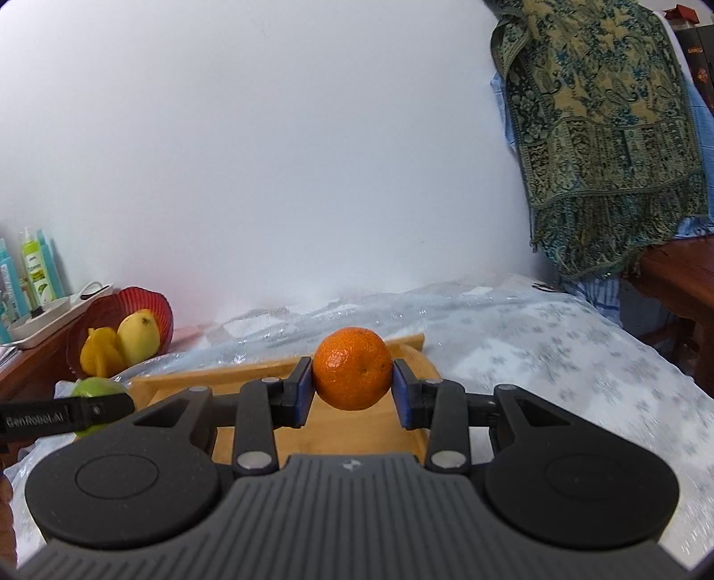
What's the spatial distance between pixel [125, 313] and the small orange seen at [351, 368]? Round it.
60 cm.

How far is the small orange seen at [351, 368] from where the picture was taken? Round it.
13 cm.

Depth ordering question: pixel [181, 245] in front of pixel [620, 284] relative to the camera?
No.

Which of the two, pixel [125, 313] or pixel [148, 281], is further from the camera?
Pixel [148, 281].

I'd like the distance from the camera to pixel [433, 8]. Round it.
48 cm.

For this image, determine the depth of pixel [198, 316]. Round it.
67 cm.

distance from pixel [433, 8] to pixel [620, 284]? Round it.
64 cm.

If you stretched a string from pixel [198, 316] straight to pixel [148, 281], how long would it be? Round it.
14 cm.

